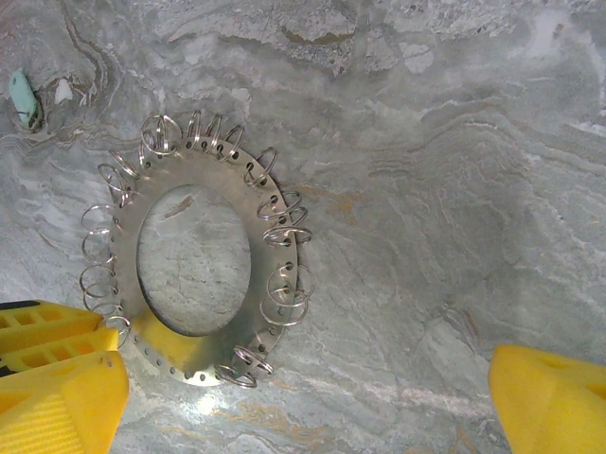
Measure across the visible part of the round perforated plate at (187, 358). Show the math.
True span: about 13.1 cm
Edge pixels: (180, 140), (228, 366)
Apparent span = sqrt((228 - 180)^2 + (366 - 140)^2) = 231 px
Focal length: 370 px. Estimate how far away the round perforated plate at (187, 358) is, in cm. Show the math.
Depth = focal length * true span / apparent span = 370 * 13.1 / 231 = 21.0 cm
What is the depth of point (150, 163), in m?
0.227
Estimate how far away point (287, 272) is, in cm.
18.2
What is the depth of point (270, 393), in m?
0.186
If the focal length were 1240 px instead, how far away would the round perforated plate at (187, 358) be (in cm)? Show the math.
Depth = focal length * true span / apparent span = 1240 * 13.1 / 231 = 70.3 cm
